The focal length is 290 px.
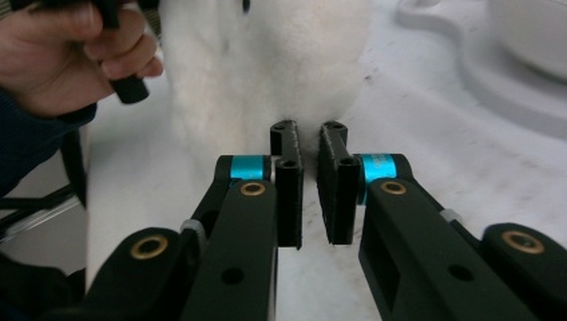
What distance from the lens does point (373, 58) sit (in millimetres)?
270

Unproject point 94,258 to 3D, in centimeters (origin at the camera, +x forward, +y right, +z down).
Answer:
(20.7, -13.5, 7.1)

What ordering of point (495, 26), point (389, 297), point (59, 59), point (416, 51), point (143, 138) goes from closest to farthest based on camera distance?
point (389, 297), point (495, 26), point (59, 59), point (416, 51), point (143, 138)

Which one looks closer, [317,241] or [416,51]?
[317,241]

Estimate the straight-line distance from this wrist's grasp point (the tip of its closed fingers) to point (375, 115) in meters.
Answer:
0.130

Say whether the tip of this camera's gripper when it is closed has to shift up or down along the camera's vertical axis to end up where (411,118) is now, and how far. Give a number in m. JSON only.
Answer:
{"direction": "up", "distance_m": 0.036}

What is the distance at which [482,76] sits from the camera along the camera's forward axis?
0.197m

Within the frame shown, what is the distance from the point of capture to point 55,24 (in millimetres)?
176

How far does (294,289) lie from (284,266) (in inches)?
0.55

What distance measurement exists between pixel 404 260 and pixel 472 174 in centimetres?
13.9

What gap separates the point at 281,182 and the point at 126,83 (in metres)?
0.195

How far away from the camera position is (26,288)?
0.826ft

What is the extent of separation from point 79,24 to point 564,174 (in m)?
0.285

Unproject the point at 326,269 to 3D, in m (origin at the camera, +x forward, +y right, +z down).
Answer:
(0.154, 0.023, 0.058)

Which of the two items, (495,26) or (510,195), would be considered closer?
(510,195)

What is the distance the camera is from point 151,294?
0.155 feet

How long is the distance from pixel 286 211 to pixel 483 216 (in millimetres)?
119

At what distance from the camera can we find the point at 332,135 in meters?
0.104

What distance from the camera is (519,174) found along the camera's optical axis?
158 mm

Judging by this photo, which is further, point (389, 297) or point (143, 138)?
point (143, 138)

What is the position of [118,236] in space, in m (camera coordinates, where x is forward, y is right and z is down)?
(0.214, -0.122, 0.056)

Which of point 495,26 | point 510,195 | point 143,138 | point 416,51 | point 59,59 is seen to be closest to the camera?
point 510,195

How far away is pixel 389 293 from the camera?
0.070 meters

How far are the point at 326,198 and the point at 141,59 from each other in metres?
0.190

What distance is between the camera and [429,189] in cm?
16.8

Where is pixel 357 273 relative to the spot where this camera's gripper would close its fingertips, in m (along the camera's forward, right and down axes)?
(0.036, 0.029, 0.052)

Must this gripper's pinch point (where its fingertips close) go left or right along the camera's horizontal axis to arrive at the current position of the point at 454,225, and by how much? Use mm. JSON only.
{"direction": "right", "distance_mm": 31}
